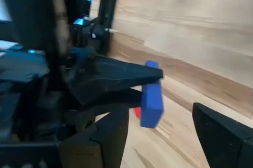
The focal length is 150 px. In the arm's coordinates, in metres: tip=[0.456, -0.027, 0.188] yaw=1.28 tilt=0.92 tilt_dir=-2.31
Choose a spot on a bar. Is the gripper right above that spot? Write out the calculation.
Bar: at (152, 99)
Where the gripper would land: (249, 94)
Gap right in the picture ≈ -0.018 m
Gap up in the picture ≈ 0.004 m
Picture right, in the arm's axes = (cos(yaw), sin(yaw)) = (cos(1.28), sin(1.28)) = (0.287, 0.958)
Picture up, in the arm's axes = (-sin(yaw), cos(yaw)) = (-0.958, 0.287)
Move = gap right × picture right + gap up × picture up = -0.018 × (0.287, 0.958) + 0.004 × (-0.958, 0.287) = (-0.009, -0.016) m
Target = tip + move = (0.456, -0.027) + (-0.009, -0.016) = (0.447, -0.043) m
Length of the move = √((-0.009)² + (-0.016)²) = 0.018 m
Lined up (within 0.02 m)? 0.018 < 0.02, so yes
